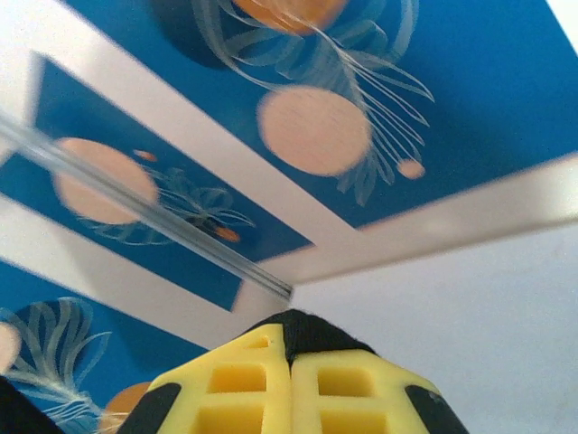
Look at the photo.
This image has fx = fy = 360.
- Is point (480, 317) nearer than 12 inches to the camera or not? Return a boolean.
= False
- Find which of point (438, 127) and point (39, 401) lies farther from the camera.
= point (39, 401)
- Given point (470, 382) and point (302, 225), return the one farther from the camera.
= point (302, 225)
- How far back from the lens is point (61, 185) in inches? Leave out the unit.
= 31.3
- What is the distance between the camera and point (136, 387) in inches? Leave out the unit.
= 30.0
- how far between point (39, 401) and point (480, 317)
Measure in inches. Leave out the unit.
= 31.4
